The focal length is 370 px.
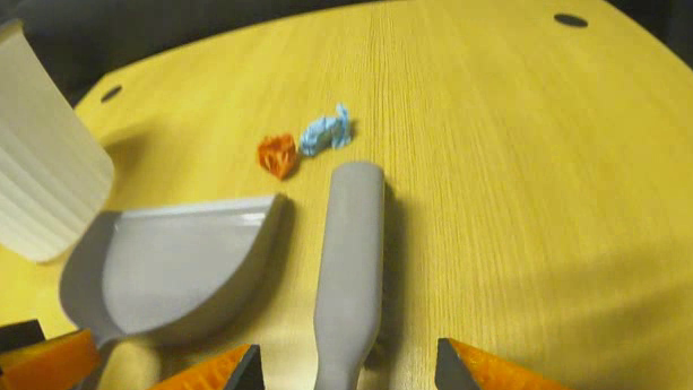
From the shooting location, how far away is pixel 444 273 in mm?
194

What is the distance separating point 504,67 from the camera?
320 mm

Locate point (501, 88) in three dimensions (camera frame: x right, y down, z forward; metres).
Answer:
(0.135, -0.108, 0.295)

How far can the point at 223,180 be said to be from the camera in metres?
0.292

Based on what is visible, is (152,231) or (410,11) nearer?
(152,231)

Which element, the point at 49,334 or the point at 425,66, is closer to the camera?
the point at 49,334

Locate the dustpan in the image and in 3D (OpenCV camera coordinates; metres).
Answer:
(163, 269), at (-0.132, 0.059, 0.240)

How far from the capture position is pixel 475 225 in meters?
0.210

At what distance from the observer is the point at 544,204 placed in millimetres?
208

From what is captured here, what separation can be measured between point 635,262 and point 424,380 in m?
0.144

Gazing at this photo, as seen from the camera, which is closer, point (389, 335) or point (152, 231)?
point (389, 335)

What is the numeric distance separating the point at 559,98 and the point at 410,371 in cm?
26.8

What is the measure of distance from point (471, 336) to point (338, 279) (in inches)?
3.06

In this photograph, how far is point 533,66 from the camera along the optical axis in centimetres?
31.4

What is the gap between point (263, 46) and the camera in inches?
18.88

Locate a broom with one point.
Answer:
(344,292)

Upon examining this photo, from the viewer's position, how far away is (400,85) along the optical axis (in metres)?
0.328

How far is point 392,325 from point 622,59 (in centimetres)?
40.1

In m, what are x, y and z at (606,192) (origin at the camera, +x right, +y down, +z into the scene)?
(0.171, -0.006, 0.202)
